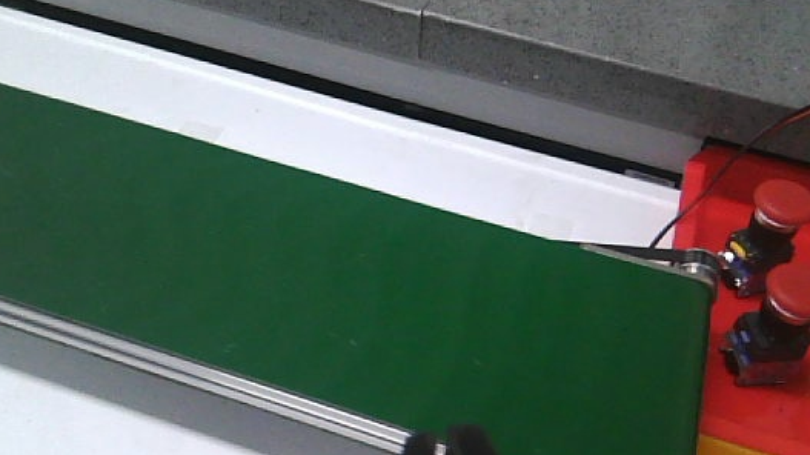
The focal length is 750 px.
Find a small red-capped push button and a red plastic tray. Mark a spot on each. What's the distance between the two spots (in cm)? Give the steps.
Small red-capped push button: pixel (803, 297), depth ≈ 41.2 cm
Red plastic tray: pixel (778, 420), depth ≈ 44.8 cm
Gap across the image ≈ 7.3 cm
Depth gap = 44.8 - 41.2 = 3.6 cm
Distance = √(gap across the image² + depth gap²) = √(7.3² + 3.6²) = 8.1 cm
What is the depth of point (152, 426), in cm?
41.8
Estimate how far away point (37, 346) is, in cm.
44.8
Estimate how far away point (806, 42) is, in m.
0.557
